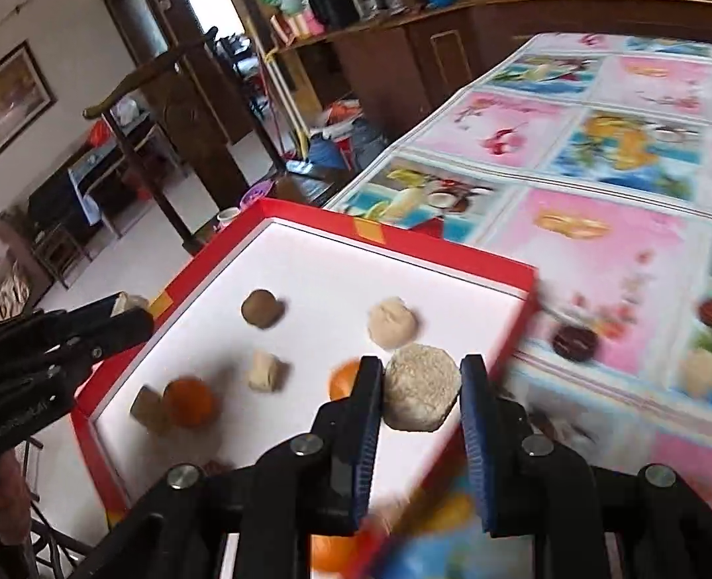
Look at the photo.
distance camera to the spot at (180, 123) (m) = 0.966
the spot at (516, 39) depth from viewpoint (m) = 1.060
distance from camera to the spot at (696, 183) (m) = 0.204
the spot at (309, 466) depth value (m) = 0.075
the spot at (634, 340) camera distance (m) = 0.166
the spot at (470, 51) z-depth (m) = 1.198
the spot at (180, 123) distance from the spot at (634, 340) (m) = 1.114
the spot at (309, 466) to the spot at (516, 39) dist (m) = 1.392
